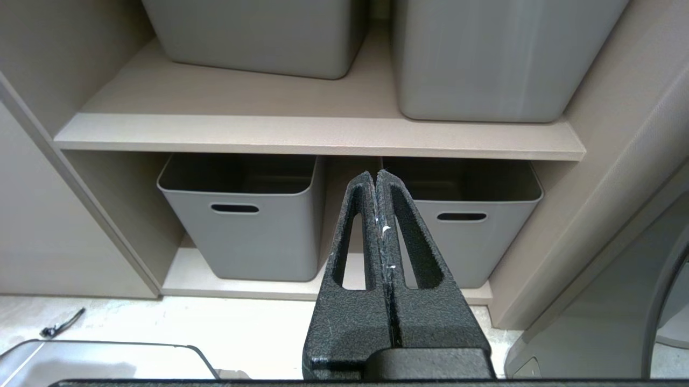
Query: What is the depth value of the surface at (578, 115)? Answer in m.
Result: ~0.44 metres
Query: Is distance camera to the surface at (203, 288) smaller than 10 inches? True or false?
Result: false
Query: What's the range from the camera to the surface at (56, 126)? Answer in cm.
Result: ~45 centimetres
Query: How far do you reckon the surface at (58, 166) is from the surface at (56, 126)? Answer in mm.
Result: ~53 millimetres
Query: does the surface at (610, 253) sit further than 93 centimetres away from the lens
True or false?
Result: false
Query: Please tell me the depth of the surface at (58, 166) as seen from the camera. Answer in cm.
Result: ~46 centimetres
